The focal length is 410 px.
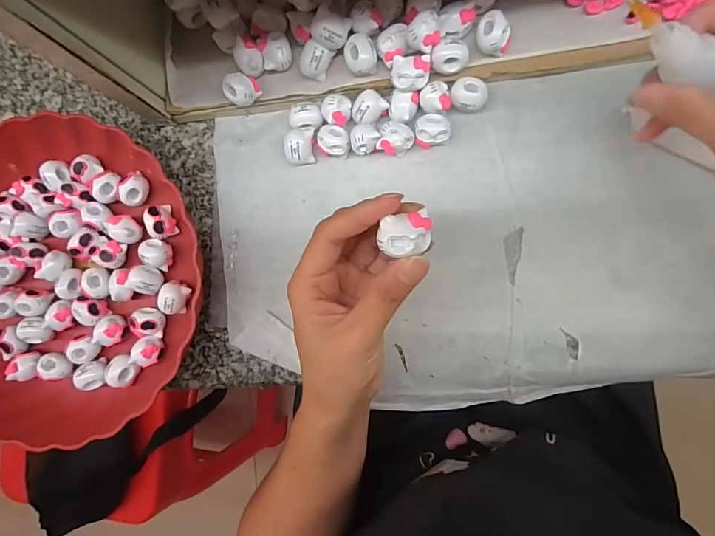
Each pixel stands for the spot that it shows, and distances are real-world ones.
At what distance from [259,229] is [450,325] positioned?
0.163 m

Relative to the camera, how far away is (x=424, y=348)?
30.6cm

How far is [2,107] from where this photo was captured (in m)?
0.365

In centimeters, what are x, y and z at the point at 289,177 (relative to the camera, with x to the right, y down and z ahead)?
(-5.4, -7.1, 32.1)

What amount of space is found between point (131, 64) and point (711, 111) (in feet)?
1.105

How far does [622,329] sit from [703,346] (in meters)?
0.050

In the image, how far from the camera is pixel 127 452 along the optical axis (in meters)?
0.589

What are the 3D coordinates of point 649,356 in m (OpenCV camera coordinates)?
(0.197, 0.060, 0.287)

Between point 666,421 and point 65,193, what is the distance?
0.793 m

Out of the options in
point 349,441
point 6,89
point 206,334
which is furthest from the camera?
point 6,89

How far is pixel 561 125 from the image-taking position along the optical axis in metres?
0.296

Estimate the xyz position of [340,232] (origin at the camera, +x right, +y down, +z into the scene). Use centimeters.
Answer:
(-0.9, -1.7, 19.9)

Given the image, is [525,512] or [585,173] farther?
[585,173]

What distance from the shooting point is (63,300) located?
32.8cm

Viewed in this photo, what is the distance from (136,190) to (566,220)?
1.056ft

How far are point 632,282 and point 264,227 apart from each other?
0.265m

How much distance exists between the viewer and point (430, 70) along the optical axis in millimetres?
285

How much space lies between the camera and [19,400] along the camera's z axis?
1.068 feet

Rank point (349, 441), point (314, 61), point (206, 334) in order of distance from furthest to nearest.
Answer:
point (206, 334), point (314, 61), point (349, 441)

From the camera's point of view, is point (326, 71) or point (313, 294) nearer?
point (313, 294)

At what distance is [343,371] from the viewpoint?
210 mm

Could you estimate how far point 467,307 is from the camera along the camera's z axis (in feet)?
0.989
